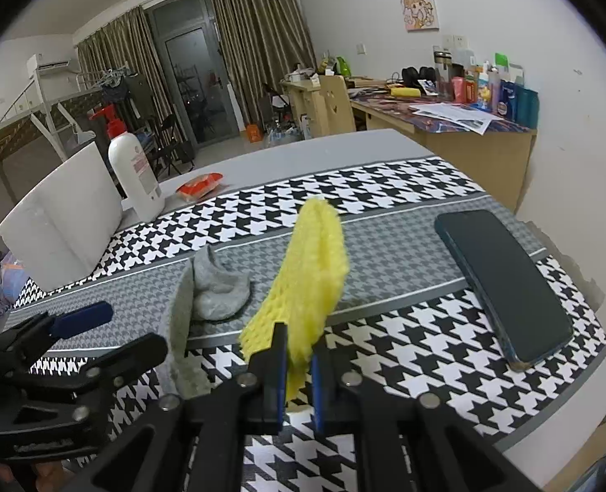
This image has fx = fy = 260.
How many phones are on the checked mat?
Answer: One
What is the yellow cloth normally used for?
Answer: Wiping and cleaning surfaces
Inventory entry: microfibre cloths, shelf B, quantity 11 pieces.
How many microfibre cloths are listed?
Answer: The entry lists 11 pieces.
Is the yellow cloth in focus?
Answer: Yes, the yellow cloth looks reasonably sharp.
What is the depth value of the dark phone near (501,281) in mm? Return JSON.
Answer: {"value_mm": 153}
